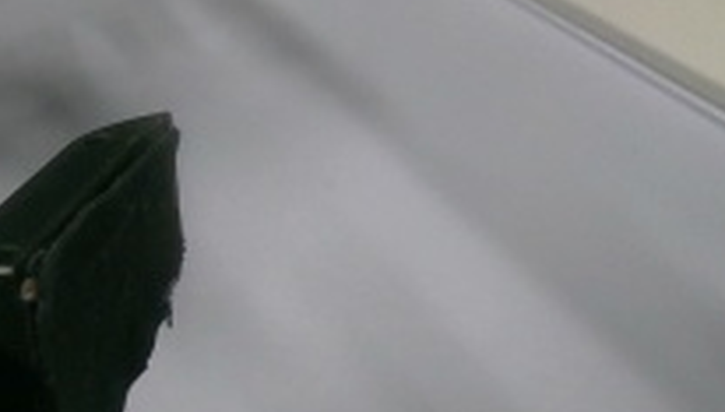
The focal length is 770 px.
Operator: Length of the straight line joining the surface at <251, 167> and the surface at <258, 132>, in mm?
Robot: 18 mm
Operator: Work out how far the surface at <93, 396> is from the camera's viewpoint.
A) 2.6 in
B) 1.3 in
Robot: A) 2.6 in
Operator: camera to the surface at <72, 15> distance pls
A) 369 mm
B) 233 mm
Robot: A) 369 mm
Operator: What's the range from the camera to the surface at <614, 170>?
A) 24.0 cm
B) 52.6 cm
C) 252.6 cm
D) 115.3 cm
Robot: A) 24.0 cm
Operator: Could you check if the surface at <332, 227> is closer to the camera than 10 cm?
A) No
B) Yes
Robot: A) No
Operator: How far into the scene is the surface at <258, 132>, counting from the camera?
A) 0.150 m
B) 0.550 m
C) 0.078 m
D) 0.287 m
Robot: D) 0.287 m
